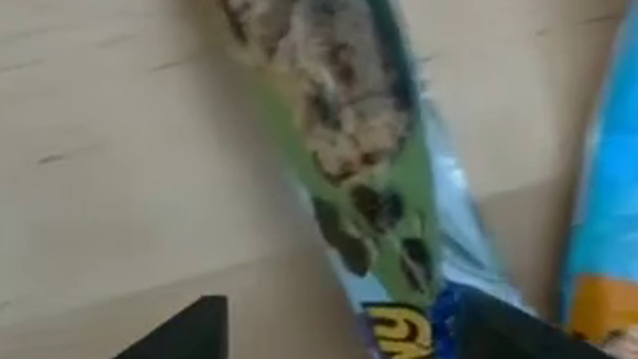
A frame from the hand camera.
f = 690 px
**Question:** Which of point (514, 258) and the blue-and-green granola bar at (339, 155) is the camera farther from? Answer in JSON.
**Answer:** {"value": "point (514, 258)"}

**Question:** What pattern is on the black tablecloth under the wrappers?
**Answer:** There's no black tablecloth; it's a pale wood-look surface.

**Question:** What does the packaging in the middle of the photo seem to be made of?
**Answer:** It seems to be made of thin, shiny plastic or foil film.

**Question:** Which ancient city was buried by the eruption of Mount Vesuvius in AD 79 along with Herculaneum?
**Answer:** Pompeii was buried along with Herculaneum.

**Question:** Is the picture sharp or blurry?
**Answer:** Blurry.

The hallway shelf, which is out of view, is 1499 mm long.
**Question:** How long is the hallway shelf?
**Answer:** 1499 mm

